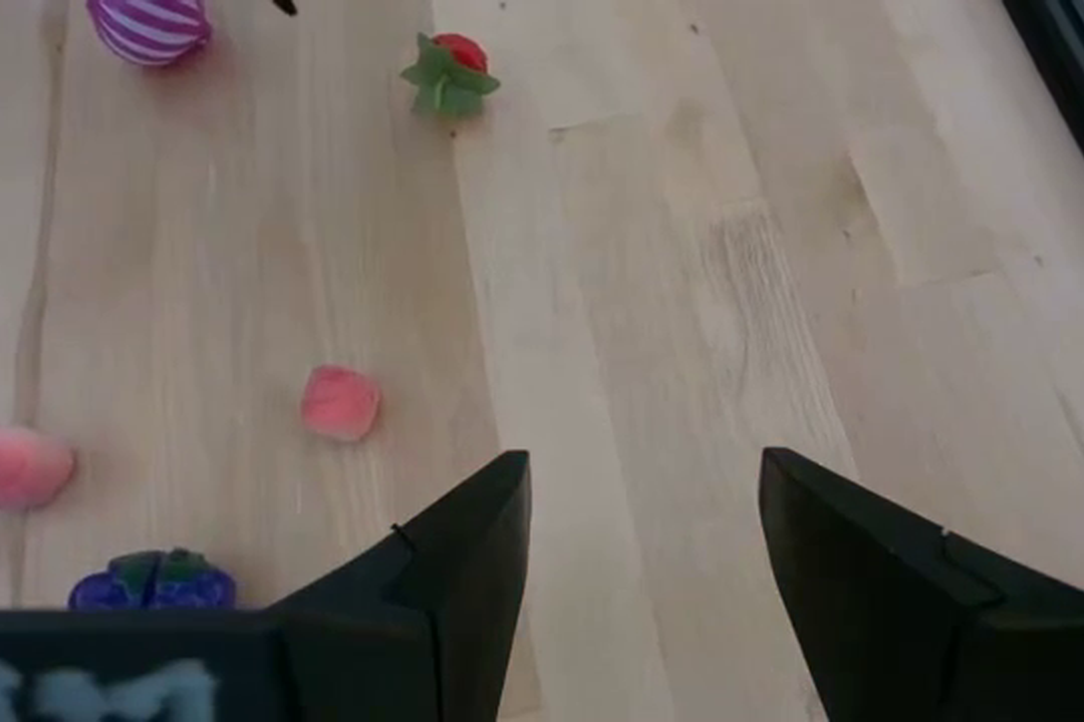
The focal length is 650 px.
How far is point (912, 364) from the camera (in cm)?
27.8
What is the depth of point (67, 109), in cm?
31.9
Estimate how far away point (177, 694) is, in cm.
3.6
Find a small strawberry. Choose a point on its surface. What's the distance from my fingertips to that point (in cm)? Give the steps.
Where the fingertips would meet: at (645, 475), depth ≈ 10.9 cm
Small strawberry: at (450, 77), depth ≈ 29.8 cm
Forward = object depth − fingertip depth = 29.8 − 10.9 = 18.9 cm
Right of the fingertips ≈ -7.1 cm
Down from the fingertips ≈ -15.1 cm
Distance = √(forward² + right² + down²) = √(18.9² + (-7.1)² + (-15.1)²) = 25.2 cm
